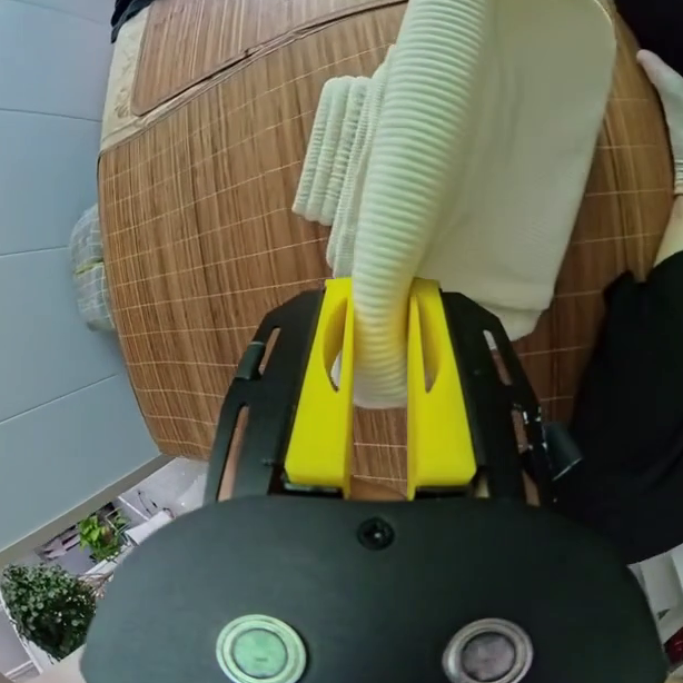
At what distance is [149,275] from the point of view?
896 mm

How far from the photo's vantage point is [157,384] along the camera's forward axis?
1.039 meters

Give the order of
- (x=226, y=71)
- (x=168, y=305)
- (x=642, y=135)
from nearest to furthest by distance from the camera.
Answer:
(x=642, y=135)
(x=226, y=71)
(x=168, y=305)

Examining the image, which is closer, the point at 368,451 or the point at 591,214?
the point at 591,214

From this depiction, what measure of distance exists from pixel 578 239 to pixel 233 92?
0.868 metres

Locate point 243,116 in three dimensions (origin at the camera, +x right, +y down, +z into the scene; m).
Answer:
(-0.253, -0.520, 0.607)

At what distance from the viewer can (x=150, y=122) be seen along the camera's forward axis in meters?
0.754

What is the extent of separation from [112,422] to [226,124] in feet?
6.494

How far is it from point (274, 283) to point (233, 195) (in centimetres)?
24.1

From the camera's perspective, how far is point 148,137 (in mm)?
770

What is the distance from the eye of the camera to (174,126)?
712 millimetres

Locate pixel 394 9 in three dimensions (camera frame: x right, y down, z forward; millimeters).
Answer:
(85, -659, 392)

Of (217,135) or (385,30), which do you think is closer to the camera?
(385,30)

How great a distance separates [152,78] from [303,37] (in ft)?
2.094

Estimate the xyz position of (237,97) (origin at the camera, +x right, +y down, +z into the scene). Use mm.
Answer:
(-277, -579, 600)

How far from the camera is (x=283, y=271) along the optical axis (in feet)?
2.190

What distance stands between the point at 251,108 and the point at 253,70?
0.357 ft

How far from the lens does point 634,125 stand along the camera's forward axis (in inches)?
13.40

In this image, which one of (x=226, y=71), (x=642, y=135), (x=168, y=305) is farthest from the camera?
(x=168, y=305)

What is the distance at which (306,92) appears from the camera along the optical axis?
529 millimetres

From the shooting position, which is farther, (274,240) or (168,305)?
(168,305)

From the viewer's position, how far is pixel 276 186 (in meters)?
0.620

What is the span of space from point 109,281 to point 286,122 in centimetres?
90.8
